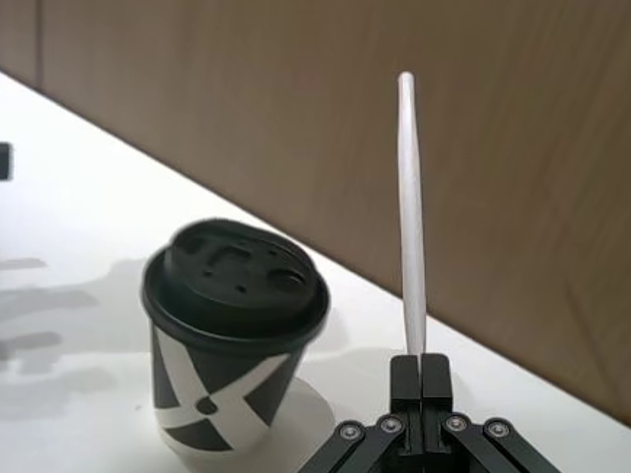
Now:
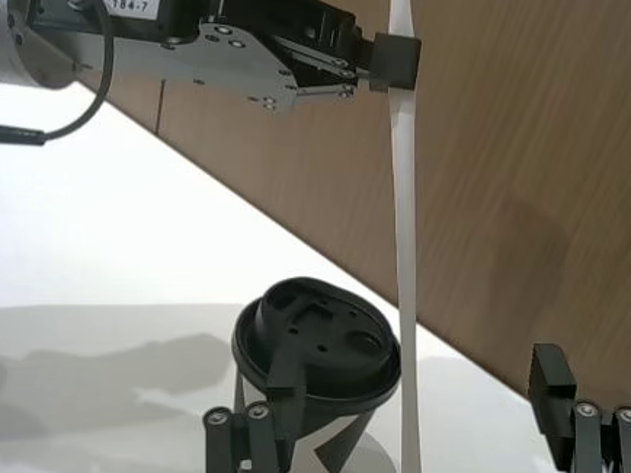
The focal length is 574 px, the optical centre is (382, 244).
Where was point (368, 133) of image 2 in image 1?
[273, 70]
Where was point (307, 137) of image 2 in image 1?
[207, 80]
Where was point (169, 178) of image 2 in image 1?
[56, 135]
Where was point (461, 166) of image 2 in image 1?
[373, 99]
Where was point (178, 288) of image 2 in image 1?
[78, 250]
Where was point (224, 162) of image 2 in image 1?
[118, 114]
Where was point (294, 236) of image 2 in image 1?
[204, 188]
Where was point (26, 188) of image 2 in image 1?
out of view
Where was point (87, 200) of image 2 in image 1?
out of view
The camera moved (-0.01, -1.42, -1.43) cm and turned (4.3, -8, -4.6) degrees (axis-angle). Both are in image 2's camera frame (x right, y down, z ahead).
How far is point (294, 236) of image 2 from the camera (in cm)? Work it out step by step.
In image 1: (204, 188)
Lens distortion: small
With the camera's turn undone = (204, 188) rotated by (-4.3, 8, 4.6) degrees = (292, 222)
Disparity in y = 222 − 236 = -14 px
Pixels from centre = 222 − 244 = -22 px
Depth = (focal length × move down − pixels from centre × move ahead) / disparity = (574 × (-1.42) − (-22) × (-1.43)) / (-14) = (-815.08 − 31.46) / (-14) = -846.54 / (-14) = 60.5 cm
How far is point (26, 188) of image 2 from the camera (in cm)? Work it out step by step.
In image 1: out of view, so can't triangulate
Depth ≈ 51.9 cm
